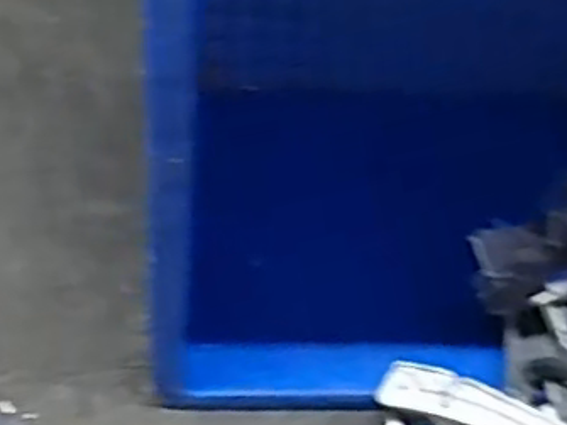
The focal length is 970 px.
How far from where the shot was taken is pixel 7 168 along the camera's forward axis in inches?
28.49

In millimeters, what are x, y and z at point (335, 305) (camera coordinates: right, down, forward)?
(46, 79, 836)

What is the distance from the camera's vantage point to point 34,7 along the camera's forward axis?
0.841 metres

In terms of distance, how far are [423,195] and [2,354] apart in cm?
37.5

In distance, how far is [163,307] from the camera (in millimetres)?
523

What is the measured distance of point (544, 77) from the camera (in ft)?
2.543

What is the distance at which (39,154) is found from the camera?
0.736 metres

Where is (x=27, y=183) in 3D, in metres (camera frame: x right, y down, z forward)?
(-0.189, -0.022, 0.716)

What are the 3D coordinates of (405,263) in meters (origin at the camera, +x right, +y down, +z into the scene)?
(0.104, 0.043, 0.826)

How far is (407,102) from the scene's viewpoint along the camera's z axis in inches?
31.77

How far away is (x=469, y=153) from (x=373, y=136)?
82mm

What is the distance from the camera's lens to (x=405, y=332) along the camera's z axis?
818mm

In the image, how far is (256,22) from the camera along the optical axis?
0.749 meters

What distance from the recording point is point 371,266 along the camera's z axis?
830 mm

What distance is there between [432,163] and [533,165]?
8.4cm

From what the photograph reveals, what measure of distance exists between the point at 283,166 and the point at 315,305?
12.3cm
